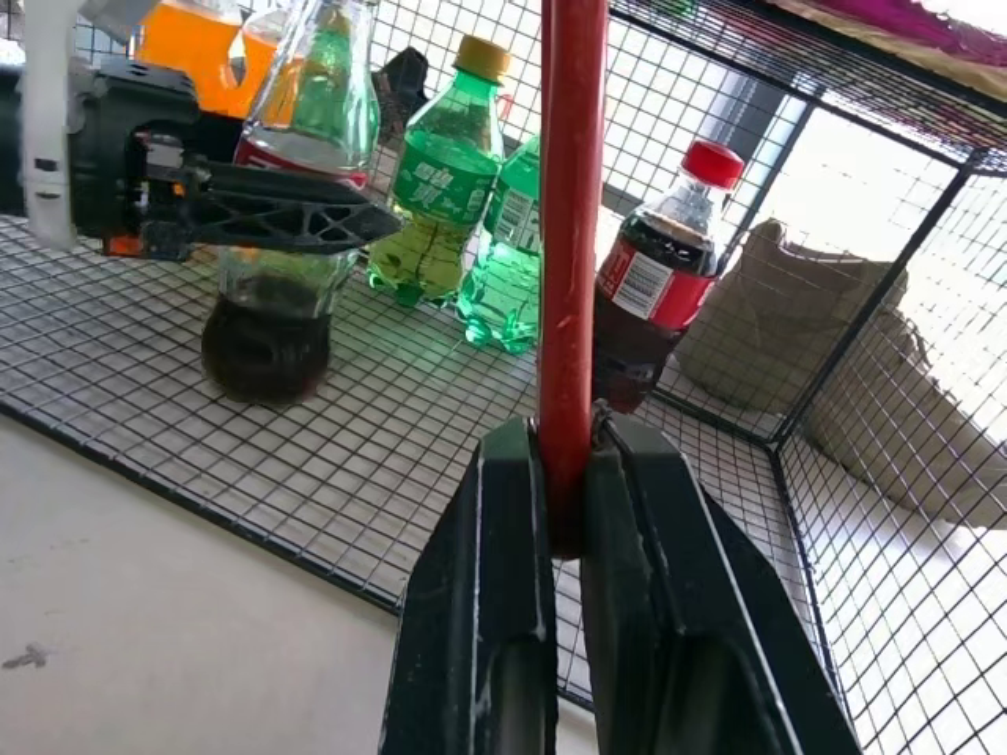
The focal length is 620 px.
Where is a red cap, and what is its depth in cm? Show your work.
Pixel: (708, 161)
Opposite edges: (687, 151), (738, 176)
Size in the image = √((738 − 687)² + (176 − 151)²) = 57 px
Real size ≈ 2.8 cm
Depth = focal length × real size ÷ size in the image = 620 × 2.8 ÷ 57 = 30.5 cm
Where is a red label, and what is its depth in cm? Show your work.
Pixel: (663, 294)
Opposite edges: (640, 317), (661, 266)
Size in the image = √((661 − 640)² + (317 − 266)²) = 55 px
Real size ≈ 2.9 cm
Depth = focal length × real size ÷ size in the image = 620 × 2.9 ÷ 55 = 32.7 cm
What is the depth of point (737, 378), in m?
0.435
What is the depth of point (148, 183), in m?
0.203
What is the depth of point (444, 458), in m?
0.288
